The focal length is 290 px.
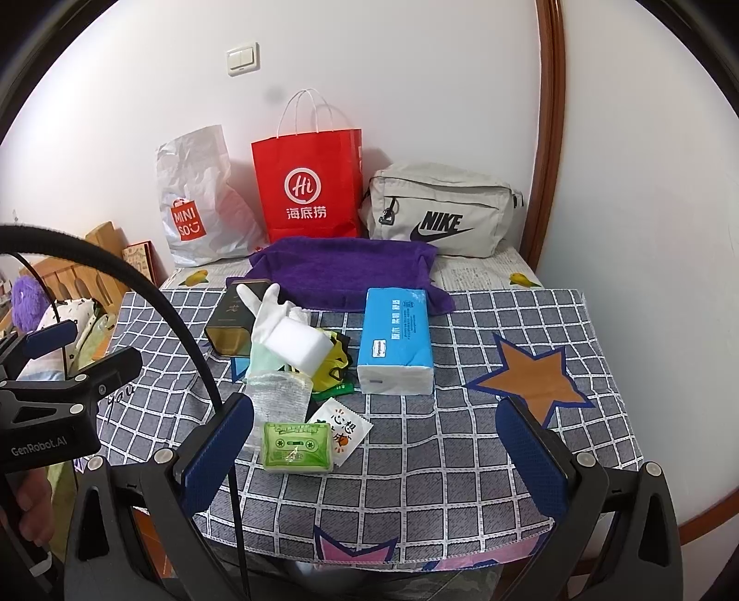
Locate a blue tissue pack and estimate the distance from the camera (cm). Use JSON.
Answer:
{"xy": [397, 340], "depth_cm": 33.6}

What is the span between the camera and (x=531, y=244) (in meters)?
0.748

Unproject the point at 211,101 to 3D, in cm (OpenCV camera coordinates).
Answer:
(-44.4, -57.5, 51.0)

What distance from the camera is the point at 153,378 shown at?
0.341 metres

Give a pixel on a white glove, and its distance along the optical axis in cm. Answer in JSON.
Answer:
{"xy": [266, 310], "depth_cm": 38.6}

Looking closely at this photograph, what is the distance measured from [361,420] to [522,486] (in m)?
0.201

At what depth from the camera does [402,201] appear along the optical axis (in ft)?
1.902

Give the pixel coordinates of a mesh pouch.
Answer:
(280,398)

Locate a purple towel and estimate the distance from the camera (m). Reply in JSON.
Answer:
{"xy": [347, 271], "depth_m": 0.564}

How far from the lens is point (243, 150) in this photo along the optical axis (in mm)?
616

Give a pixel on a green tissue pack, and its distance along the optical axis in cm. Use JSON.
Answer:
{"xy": [297, 446], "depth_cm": 26.0}

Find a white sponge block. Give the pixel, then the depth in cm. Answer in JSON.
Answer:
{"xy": [298, 346], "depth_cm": 32.1}

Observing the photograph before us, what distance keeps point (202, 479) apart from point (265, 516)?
0.227m

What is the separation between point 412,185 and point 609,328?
0.534 metres

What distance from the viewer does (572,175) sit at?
52.6 cm

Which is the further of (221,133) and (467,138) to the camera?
(467,138)

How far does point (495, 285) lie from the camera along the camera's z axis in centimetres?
53.0

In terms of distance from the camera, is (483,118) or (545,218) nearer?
(483,118)

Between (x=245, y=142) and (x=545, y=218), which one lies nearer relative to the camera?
(x=245, y=142)

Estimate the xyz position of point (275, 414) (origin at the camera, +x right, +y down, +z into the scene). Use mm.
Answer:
(-115, 115, 301)

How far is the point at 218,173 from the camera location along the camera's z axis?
0.489 m

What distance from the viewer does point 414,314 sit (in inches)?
14.71

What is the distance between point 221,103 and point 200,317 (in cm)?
58.0
